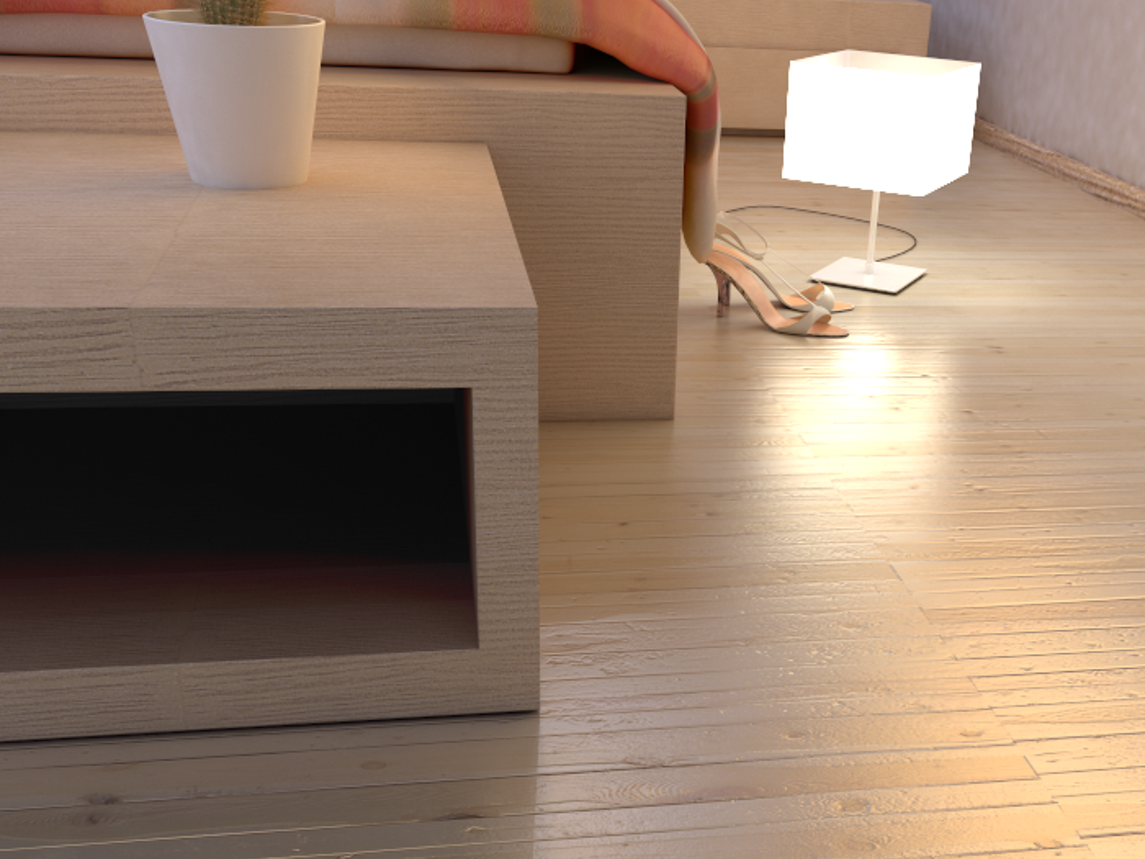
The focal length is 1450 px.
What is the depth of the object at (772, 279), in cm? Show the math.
Endpoints: (715, 223), (842, 312)
Real size ≈ 22.9 cm
Apparent size = √((842 − 715)² + (312 − 223)²) = 155 px
Distance = focal length × real size / apparent size = 1450 × 22.9 / 155 = 214.2 cm
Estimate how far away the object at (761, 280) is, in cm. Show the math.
Endpoints: (708, 254), (846, 335)
Real size ≈ 22.7 cm
Apparent size = √((846 − 708)² + (335 − 254)²) = 160 px
Distance = focal length × real size / apparent size = 1450 × 22.7 / 160 = 205.7 cm
